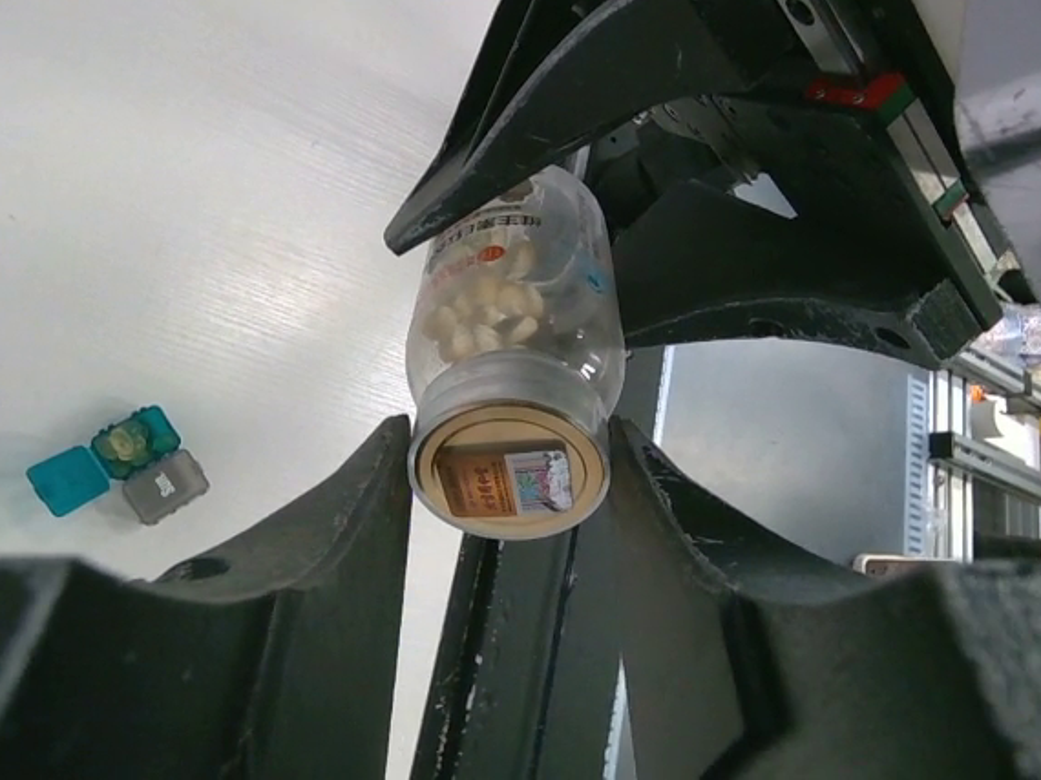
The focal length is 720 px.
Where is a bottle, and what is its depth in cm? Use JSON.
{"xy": [514, 340], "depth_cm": 15.4}
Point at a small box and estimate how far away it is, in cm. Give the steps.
Location: (170, 483)
Edge pixels: (153, 467), (178, 507)
Span in pixels = sqrt((178 - 153)**2 + (507 - 467)**2) = 47 px
True span ~ 2.6 cm
Depth = focal length * true span / span in pixels = 720 * 2.6 / 47 = 39.8 cm
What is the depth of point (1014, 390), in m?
0.862
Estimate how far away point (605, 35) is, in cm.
12.4
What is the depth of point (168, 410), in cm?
41.8
